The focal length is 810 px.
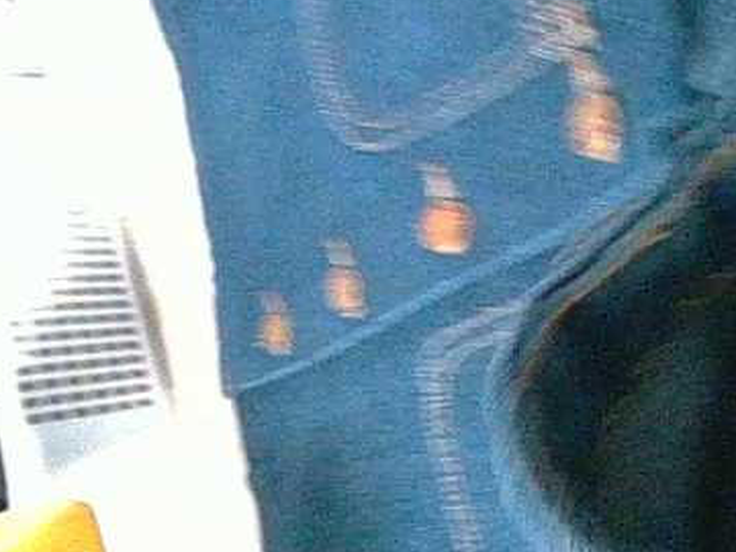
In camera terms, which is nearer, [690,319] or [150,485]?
[690,319]

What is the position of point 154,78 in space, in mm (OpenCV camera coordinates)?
(-138, -129, 541)

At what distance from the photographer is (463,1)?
253mm

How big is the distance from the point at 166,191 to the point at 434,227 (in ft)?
0.998

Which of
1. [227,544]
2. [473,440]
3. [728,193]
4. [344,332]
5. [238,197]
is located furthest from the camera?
[227,544]

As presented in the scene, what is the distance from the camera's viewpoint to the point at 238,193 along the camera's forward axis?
417 millimetres

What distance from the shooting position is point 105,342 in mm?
561

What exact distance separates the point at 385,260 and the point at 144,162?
0.318m

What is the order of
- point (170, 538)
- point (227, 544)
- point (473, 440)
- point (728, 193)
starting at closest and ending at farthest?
point (728, 193) < point (473, 440) < point (227, 544) < point (170, 538)

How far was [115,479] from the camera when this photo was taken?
0.577m

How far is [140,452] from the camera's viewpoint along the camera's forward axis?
0.572 meters

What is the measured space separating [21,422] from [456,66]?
0.367 meters

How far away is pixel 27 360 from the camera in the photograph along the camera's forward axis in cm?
52.3

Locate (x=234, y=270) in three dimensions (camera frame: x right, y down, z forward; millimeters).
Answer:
(-68, -3, 431)

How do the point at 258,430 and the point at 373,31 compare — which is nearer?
the point at 373,31

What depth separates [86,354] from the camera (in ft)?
1.802

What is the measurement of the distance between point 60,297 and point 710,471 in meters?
0.470

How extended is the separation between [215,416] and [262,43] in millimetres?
239

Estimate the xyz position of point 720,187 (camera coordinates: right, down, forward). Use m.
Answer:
(0.075, -0.019, 0.162)

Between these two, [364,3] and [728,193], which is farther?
[364,3]

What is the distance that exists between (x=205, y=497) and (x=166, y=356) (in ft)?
0.335

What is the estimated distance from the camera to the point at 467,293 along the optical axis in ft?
0.903

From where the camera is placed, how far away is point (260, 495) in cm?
45.0
